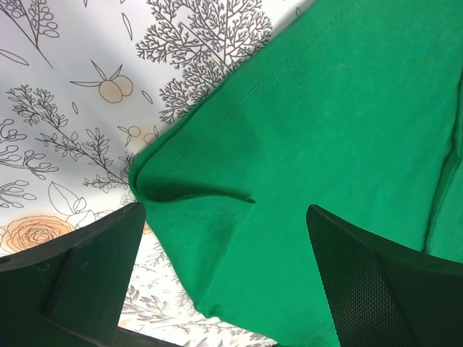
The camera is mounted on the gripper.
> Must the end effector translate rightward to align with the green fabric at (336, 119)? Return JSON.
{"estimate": true}
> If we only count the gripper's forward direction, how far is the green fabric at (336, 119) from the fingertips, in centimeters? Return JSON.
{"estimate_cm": 5.6}
